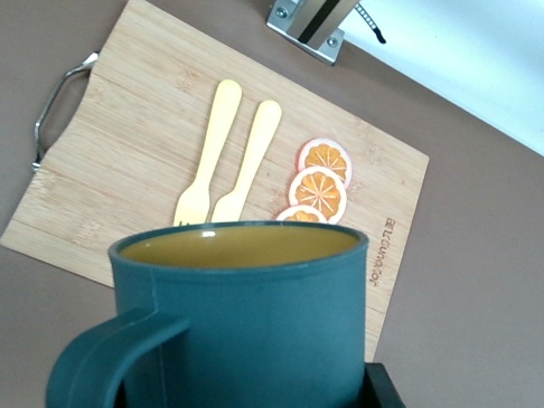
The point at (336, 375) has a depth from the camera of 11 cm.
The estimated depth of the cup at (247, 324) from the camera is 10 cm.
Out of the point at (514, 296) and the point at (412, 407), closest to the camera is the point at (412, 407).
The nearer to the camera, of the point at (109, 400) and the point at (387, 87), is the point at (109, 400).
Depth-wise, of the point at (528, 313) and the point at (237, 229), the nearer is the point at (237, 229).
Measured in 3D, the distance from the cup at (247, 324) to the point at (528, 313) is 50 cm.
